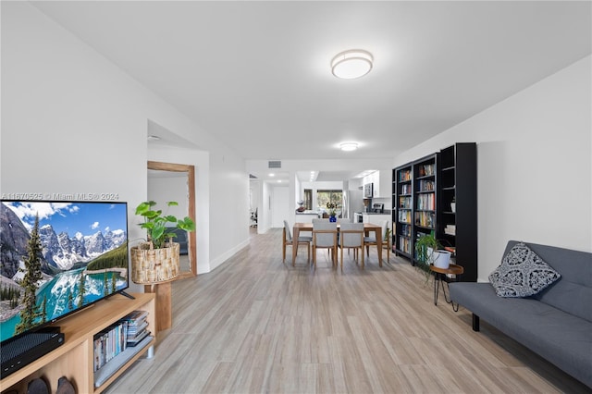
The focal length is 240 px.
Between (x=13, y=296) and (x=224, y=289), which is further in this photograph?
(x=224, y=289)

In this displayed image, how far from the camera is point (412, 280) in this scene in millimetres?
3928

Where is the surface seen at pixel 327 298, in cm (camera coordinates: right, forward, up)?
(43, 323, -136)

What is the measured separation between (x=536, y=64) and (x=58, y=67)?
13.0ft

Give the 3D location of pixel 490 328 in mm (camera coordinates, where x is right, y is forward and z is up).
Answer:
(1963, 2428, -1329)

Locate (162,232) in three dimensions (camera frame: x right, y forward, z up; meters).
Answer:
(-1.14, 2.06, -0.30)

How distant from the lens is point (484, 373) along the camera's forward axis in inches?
70.7

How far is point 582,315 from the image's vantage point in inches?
73.2

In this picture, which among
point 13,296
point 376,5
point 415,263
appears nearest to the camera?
point 13,296

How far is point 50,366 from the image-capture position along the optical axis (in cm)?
140

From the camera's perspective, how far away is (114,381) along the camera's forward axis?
1.74 m

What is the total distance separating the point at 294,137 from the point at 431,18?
3.20 m

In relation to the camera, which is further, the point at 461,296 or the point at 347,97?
the point at 347,97

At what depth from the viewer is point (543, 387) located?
166cm

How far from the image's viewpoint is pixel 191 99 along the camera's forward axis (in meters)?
2.94

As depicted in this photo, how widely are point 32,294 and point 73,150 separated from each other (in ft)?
3.47

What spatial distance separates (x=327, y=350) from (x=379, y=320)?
0.82m

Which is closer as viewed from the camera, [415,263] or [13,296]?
[13,296]

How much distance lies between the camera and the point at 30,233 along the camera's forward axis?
1241mm

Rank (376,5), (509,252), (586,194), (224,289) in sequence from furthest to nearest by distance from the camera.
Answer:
(224,289), (509,252), (586,194), (376,5)

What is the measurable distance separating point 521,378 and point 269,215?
10.1m

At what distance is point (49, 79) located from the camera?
162 cm

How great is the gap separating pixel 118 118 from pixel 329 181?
32.6ft
